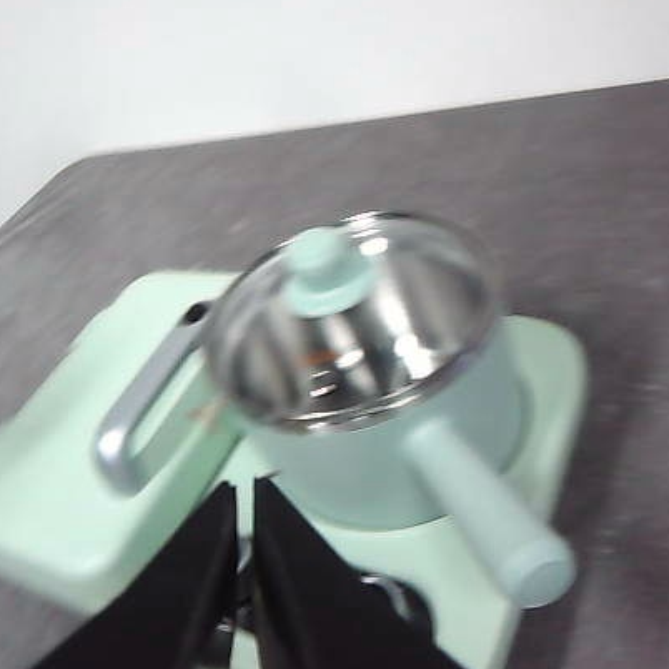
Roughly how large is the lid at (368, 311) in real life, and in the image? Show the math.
True size ≈ 15.2 cm
Edges: (224, 390), (483, 249)
Apparent size = √((483 − 224)² + (390 − 249)²) = 295 px
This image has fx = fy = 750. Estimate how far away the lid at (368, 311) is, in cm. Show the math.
Depth = focal length × true size ÷ apparent size = 750 × 15.2 ÷ 295 = 38.6 cm
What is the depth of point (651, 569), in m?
0.372
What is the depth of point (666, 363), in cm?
45.7
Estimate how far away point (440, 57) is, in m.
0.773
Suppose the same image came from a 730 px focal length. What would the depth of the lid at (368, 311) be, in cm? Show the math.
Depth = focal length × true size ÷ apparent size = 730 × 15.2 ÷ 295 = 37.6 cm
